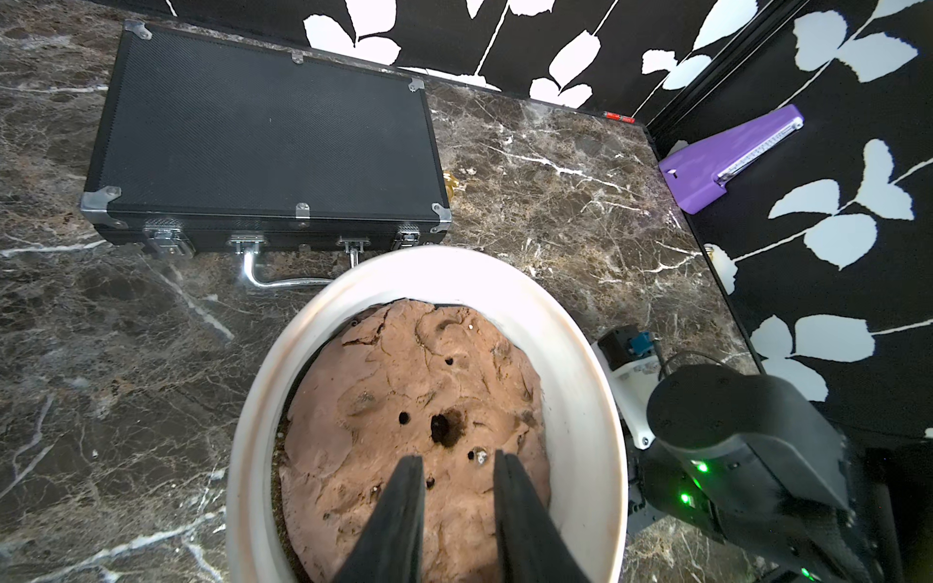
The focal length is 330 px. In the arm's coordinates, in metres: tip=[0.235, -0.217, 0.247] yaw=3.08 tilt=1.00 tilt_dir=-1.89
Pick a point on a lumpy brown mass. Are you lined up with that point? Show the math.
Lumpy brown mass: at (419, 383)
Spot straight below the gripper: (386, 466)
Gap right in the picture ≈ 0.016 m
Gap up in the picture ≈ 0.046 m
Picture right, in the arm's axes = (cos(yaw), sin(yaw)) = (cos(3.08), sin(3.08)) = (-0.998, 0.062)
Picture up, in the arm's axes = (-sin(yaw), cos(yaw)) = (-0.062, -0.998)
Move = gap right × picture right + gap up × picture up = 0.016 × (-0.998, 0.062) + 0.046 × (-0.062, -0.998) = (-0.019, -0.045) m
New position = tip + move = (0.235, -0.217) + (-0.019, -0.045) = (0.216, -0.262) m
Length of the move = √((-0.019)² + (-0.045)²) = 0.049 m
Lined up (within 0.02 m)? 0.049 ≥ 0.02, so no
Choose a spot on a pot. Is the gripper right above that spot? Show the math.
Pot: at (435, 274)
Spot straight below the gripper: (386, 466)
Gap right in the picture ≈ 0.016 m
Gap up in the picture ≈ 0.108 m
Picture right, in the arm's axes = (cos(yaw), sin(yaw)) = (cos(3.08), sin(3.08)) = (-0.998, 0.062)
Picture up, in the arm's axes = (-sin(yaw), cos(yaw)) = (-0.062, -0.998)
Move = gap right × picture right + gap up × picture up = 0.016 × (-0.998, 0.062) + 0.108 × (-0.062, -0.998) = (-0.023, -0.107) m
New position = tip + move = (0.235, -0.217) + (-0.023, -0.107) = (0.212, -0.324) m
Length of the move = √((-0.023)² + (-0.107)²) = 0.109 m
Lined up (within 0.02 m)? 0.109 ≥ 0.02, so no
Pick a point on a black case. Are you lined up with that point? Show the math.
Black case: at (277, 146)
Spot straight below the gripper: (386, 466)
Gap right in the picture ≈ -0.121 m
Gap up in the picture ≈ 0.254 m
Picture right, in the arm's axes = (cos(yaw), sin(yaw)) = (cos(3.08), sin(3.08)) = (-0.998, 0.062)
Picture up, in the arm's axes = (-sin(yaw), cos(yaw)) = (-0.062, -0.998)
Move = gap right × picture right + gap up × picture up = -0.121 × (-0.998, 0.062) + 0.254 × (-0.062, -0.998) = (0.105, -0.261) m
New position = tip + move = (0.235, -0.217) + (0.105, -0.261) = (0.340, -0.478) m
Length of the move = √(0.105² + (-0.261)²) = 0.281 m
Lined up (within 0.02 m)? 0.281 ≥ 0.02, so no
